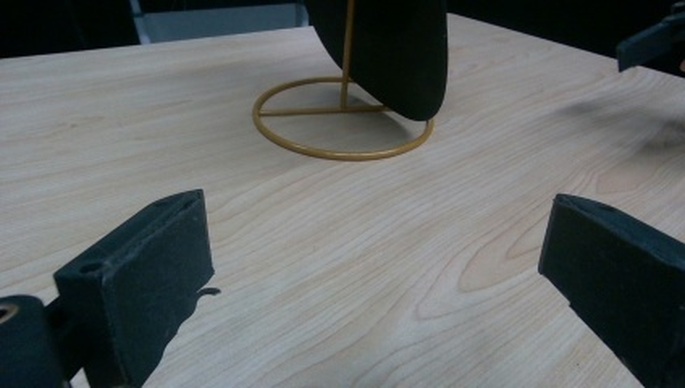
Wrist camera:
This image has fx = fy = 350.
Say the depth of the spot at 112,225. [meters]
In camera coordinates, the spot at 112,225 has a depth of 0.190 meters.
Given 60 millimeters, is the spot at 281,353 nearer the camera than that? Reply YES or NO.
NO
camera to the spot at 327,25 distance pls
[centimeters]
From where the picture was taken, the spot at 327,25 is about 30.7 centimeters away.
